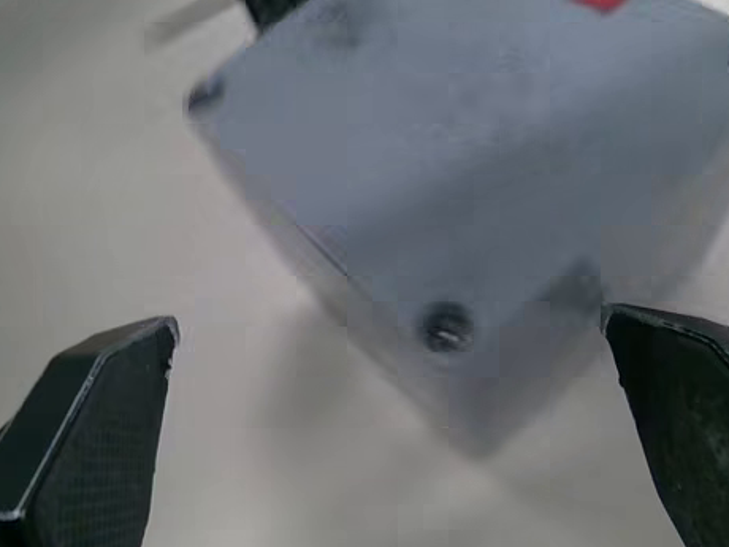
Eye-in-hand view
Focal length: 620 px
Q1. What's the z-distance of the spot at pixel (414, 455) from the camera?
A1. 13.8 cm, roughly.

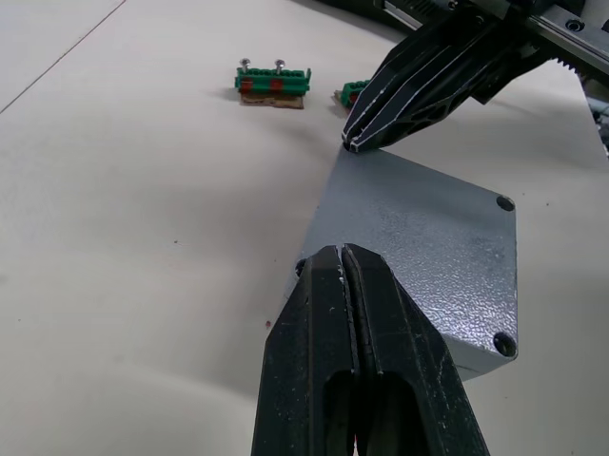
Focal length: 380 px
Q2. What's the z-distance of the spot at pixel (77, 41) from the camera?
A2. 23.2 cm, roughly.

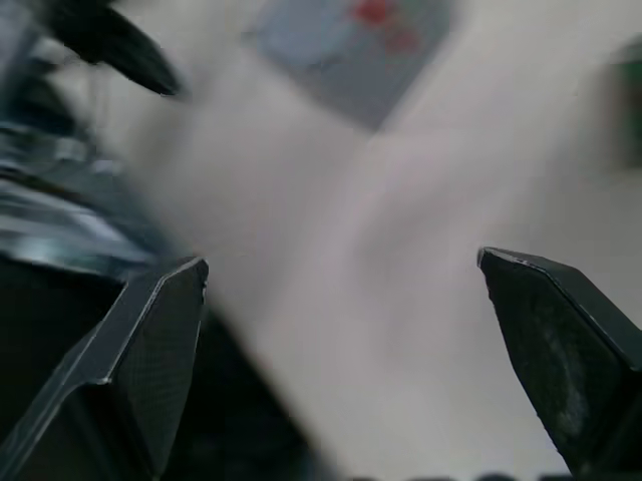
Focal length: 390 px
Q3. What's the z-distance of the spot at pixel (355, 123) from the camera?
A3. 23.2 cm, roughly.

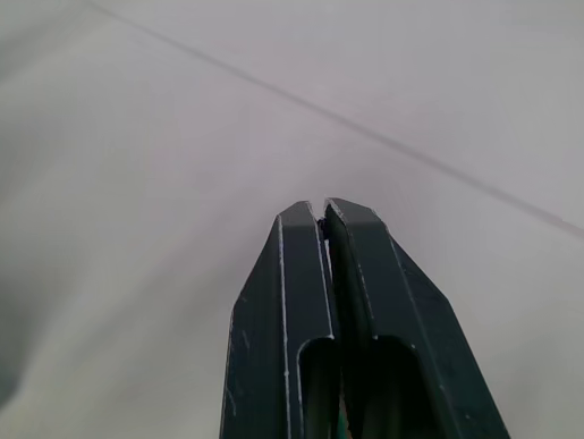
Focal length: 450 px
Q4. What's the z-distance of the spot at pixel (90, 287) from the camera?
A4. 17.0 cm, roughly.

